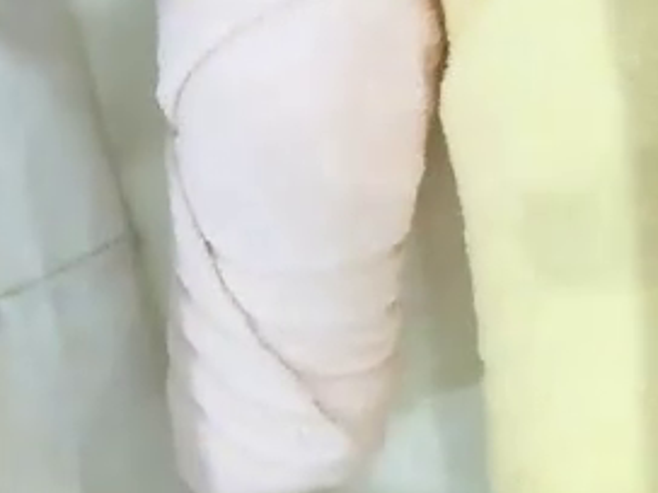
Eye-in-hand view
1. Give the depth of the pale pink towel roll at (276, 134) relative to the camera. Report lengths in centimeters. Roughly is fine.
23 centimeters
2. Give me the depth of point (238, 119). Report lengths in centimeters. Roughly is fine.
23 centimeters
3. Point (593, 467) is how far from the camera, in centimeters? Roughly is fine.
24 centimeters
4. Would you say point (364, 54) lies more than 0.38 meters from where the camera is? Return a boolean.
False
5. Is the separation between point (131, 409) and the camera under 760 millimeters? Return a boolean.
True
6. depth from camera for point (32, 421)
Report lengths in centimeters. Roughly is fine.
26 centimeters
